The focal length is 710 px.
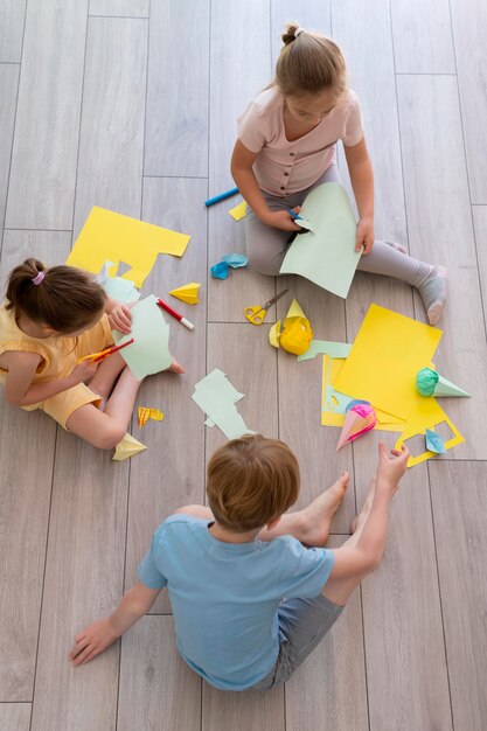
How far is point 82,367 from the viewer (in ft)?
4.47

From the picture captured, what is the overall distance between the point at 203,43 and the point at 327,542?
4.19ft

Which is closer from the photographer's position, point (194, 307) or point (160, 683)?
point (160, 683)

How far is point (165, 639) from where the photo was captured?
4.31 feet

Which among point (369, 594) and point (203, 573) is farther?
point (369, 594)

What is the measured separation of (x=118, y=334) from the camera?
1.46 meters

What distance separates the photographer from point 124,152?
170 cm

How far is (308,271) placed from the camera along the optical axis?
1508 millimetres

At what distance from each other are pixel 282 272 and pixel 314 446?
382 millimetres

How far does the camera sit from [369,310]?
1.60 metres

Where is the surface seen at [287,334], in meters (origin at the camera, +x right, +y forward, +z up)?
(0.10, 1.52, 0.07)

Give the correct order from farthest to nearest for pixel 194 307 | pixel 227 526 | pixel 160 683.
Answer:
pixel 194 307
pixel 160 683
pixel 227 526

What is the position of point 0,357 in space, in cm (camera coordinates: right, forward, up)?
(-43, 126, 1)

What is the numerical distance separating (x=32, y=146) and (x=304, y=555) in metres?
1.18

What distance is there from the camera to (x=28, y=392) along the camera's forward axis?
1.34 meters

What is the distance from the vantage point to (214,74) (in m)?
1.79

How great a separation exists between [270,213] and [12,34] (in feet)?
2.87

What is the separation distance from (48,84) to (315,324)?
2.97 ft

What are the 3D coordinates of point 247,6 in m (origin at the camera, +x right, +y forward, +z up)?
(0.01, 1.85, 0.94)

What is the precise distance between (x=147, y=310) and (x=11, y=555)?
0.56 metres

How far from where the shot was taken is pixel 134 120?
5.70ft

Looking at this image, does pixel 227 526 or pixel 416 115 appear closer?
pixel 227 526

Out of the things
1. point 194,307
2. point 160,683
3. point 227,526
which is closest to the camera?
point 227,526
